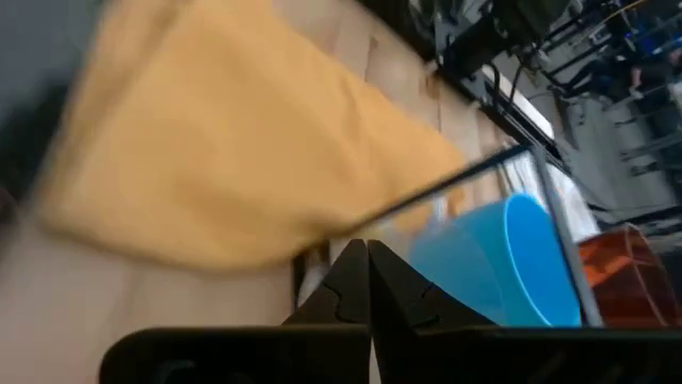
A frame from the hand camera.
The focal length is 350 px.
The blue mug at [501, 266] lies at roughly 19.6 cm from the camera.
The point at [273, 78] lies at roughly 29.5 cm from the camera.
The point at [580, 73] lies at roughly 381.2 cm from the camera.
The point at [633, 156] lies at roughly 376.0 cm from the camera.
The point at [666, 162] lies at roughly 359.7 cm from the camera.
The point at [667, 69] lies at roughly 335.2 cm from the camera.
